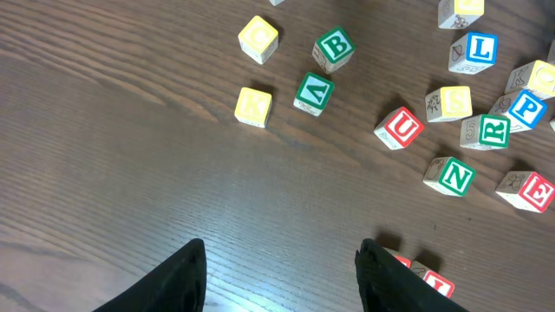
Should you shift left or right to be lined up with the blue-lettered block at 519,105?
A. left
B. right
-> B
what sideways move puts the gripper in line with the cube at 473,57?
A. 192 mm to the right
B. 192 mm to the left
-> A
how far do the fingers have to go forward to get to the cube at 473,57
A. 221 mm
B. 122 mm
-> A
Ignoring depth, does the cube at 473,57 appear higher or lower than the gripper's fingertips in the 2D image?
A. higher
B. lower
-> A
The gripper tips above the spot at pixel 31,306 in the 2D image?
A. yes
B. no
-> A
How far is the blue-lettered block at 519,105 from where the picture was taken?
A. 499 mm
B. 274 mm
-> B
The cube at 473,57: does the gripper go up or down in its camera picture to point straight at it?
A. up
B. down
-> A
